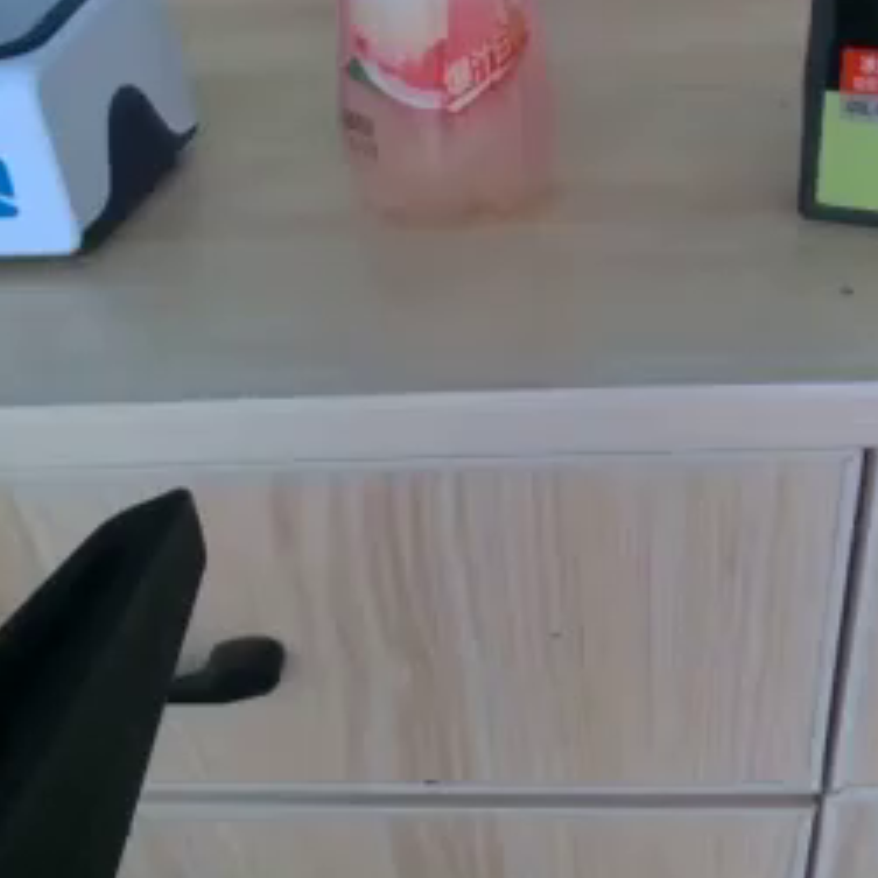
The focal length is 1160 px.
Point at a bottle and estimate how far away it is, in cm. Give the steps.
Position in the image: (445, 85)
Endpoints: (339, 82), (545, 74)
Size in pixels = sqrt((545 - 339)**2 + (82 - 74)**2) = 206 px
Real size ~ 6.2 cm
Distance from the camera = focal length * real size / size in pixels = 1160 * 6.2 / 206 = 34.9 cm
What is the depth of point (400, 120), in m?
0.34
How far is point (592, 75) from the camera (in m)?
0.49
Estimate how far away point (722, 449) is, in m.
0.31
